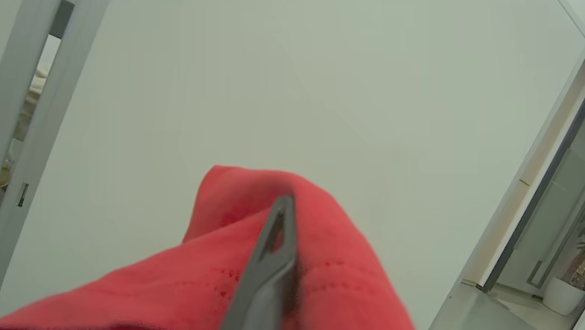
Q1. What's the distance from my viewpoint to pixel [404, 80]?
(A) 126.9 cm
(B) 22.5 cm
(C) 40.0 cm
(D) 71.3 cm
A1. D

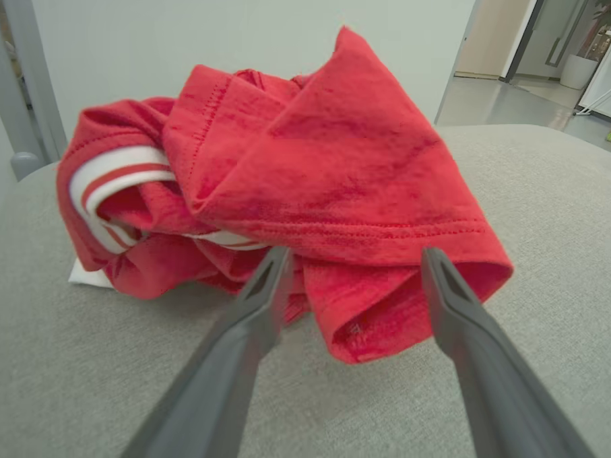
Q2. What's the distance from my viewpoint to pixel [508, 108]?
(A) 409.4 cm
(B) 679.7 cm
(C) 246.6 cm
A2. C

